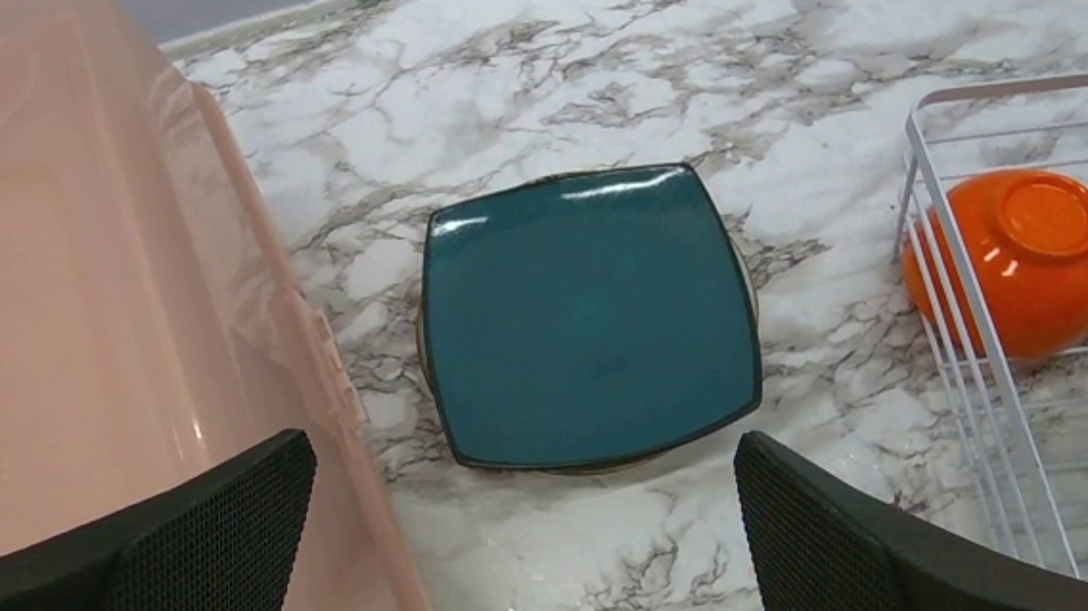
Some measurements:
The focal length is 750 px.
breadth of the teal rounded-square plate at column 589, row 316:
0.194 m.
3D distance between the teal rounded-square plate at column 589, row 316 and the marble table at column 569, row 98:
0.203 m.
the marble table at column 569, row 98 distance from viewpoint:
0.552 m.
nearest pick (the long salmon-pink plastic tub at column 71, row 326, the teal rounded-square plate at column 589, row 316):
The long salmon-pink plastic tub.
